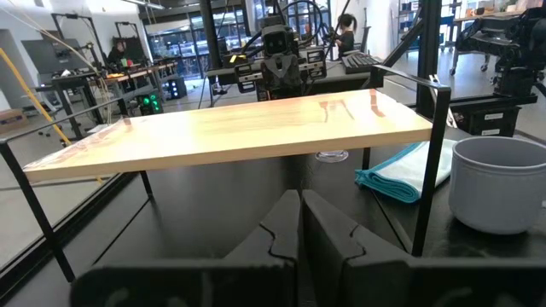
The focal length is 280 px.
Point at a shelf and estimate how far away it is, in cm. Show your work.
Position in the image: (230, 132)
Edge pixels: (57, 151), (415, 113)
Apparent span = √((415 - 57)² + (151 - 113)²) = 360 px
Physical span ≈ 39.8 cm
Distance = focal length · physical span / apparent span = 280 · 39.8 / 360 = 31.0 cm
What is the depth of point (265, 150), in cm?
25.3
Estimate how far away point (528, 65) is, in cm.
68.1
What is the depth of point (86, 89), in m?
4.00
